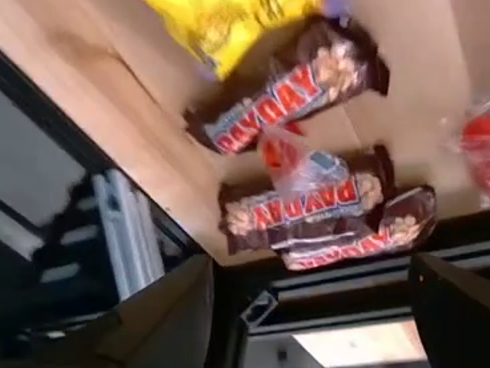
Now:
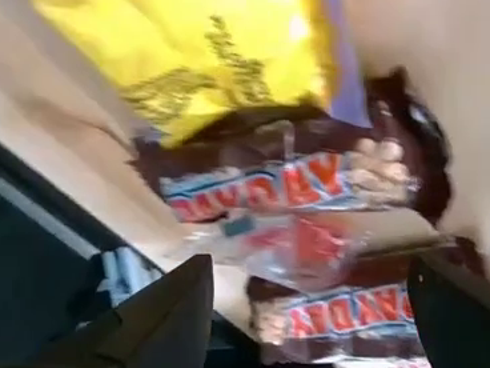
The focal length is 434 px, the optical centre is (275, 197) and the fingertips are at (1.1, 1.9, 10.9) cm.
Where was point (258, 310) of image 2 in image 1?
[229, 209]
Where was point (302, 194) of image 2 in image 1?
[294, 101]
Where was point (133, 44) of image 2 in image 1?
out of view
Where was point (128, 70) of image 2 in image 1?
[193, 12]
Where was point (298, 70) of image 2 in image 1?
out of view
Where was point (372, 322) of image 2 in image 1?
[315, 209]
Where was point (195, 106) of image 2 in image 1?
[236, 33]
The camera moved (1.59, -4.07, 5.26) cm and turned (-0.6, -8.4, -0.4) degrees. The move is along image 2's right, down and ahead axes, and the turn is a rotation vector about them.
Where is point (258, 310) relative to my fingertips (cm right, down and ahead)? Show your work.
In image 1: (229, 209)
Lens distortion: small
With the camera's turn undone = (229, 209) rotated by (0.6, 8.4, 0.4) degrees = (293, 204)
Shift in y = 204 - 310 = -106 px
Pixels from centre = 204 - 197 = 7 px
Depth = (focal length * move down - pixels from centre * move ahead) / shift = (434 * (-4.07) - 7 * 5.26) / (-106) = (-1766.38 - 36.82) / (-106) = -1803.2 / (-106) = 17.0 cm
Right of the camera = (x - centre x) * depth / focal length = (258 - 275) * 17.0 / 434 = -0.7 cm
Down from the camera = (y - centre y) * depth / focal length = (310 - 197) * 17.0 / 434 = 4.4 cm
Offset = (right, down, depth) - fingertips = (-0.7, 4.4, 17.0) - (1.1, 1.9, 10.9) = (-1.8, 2.5, 6.1) cm
Between the fingers? no
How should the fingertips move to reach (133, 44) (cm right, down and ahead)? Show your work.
In image 1: out of view, so can't triangulate
Depth by eye: about 9.3 cm
Right of the camera = (x - centre x) * depth / focal length = (133 - 275) * 9.3 / 434 = -3.0 cm
Down from the camera = (y - centre y) * depth / focal length = (44 - 197) * 9.3 / 434 = -3.3 cm
Offset = (right, down, depth) - fingertips = (-3.0, -3.3, 9.3) - (1.1, 1.9, 10.9) = (-4.1, -5.2, -1.6) cm
Between the fingers? no
